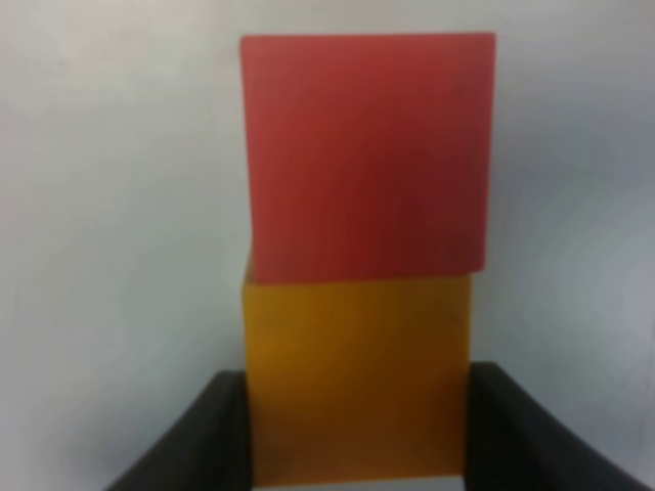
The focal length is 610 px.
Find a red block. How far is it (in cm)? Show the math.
Pixel: (369, 127)
Edge pixels: (368, 36), (370, 278)
Size in the image = sqrt((370 - 368)**2 + (278 - 36)**2) = 242 px
Actual size ~ 3.8 cm
Depth = focal length * actual size / size in the image = 610 * 3.8 / 242 = 9.6 cm
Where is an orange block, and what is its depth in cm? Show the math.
Pixel: (358, 365)
Edge pixels: (248, 381), (466, 380)
Size in the image = sqrt((466 - 248)**2 + (381 - 380)**2) = 218 px
Actual size ~ 3.9 cm
Depth = focal length * actual size / size in the image = 610 * 3.9 / 218 = 10.9 cm
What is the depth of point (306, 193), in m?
0.098
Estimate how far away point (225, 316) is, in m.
0.147
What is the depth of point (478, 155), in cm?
10.1
